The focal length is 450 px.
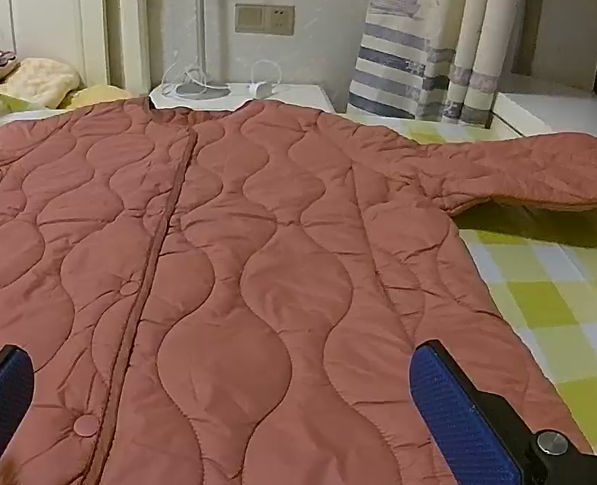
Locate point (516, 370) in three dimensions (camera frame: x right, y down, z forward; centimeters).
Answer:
(13.6, 7.8, 24.6)

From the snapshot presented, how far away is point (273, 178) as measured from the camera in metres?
0.431

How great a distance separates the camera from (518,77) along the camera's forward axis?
800 mm

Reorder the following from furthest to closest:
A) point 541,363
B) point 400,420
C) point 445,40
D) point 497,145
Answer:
point 445,40 > point 497,145 > point 541,363 > point 400,420

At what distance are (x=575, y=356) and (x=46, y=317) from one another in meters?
0.376

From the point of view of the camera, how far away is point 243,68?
1280 millimetres

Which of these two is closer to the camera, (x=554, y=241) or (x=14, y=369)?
(x=14, y=369)

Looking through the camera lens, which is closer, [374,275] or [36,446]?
[36,446]

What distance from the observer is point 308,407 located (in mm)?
224

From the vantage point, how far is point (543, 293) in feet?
1.143

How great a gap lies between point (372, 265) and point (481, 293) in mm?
83

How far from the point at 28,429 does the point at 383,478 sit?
0.177m

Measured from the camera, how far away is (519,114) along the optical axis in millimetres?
601

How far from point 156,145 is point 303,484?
15.91 inches

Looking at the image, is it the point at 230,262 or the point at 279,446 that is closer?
the point at 279,446

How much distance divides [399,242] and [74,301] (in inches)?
9.36

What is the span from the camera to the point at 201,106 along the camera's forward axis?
3.560 feet

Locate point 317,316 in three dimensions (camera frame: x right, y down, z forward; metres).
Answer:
(0.012, 0.046, 0.281)

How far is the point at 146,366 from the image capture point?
0.231 metres

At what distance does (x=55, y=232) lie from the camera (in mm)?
326

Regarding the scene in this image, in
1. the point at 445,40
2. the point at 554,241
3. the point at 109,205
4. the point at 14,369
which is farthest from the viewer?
the point at 445,40

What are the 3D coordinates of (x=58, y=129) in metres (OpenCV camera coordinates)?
(-0.299, -0.143, 0.495)

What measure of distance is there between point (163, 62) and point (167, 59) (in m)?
0.016
